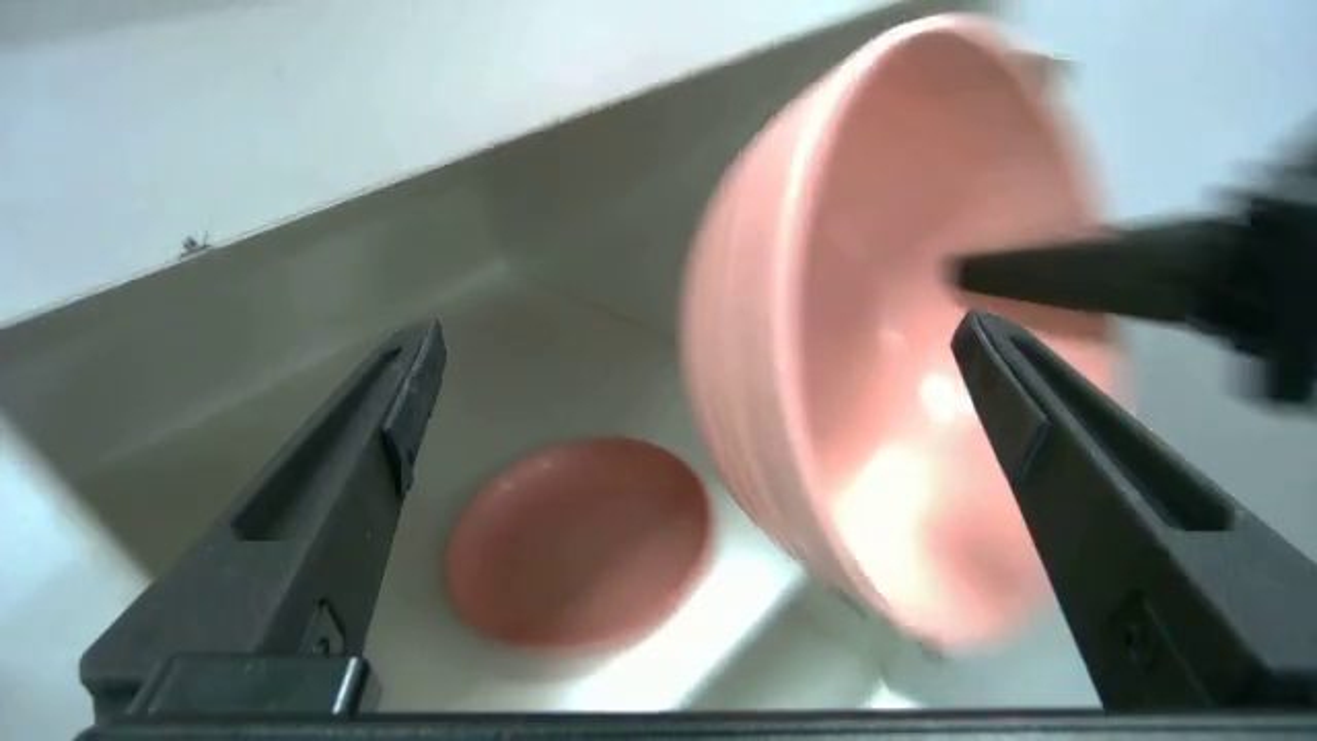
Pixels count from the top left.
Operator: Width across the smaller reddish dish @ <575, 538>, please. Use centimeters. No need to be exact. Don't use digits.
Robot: Seventeen centimetres.
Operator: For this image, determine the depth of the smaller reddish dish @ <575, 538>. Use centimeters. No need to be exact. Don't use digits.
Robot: Forty-three centimetres.
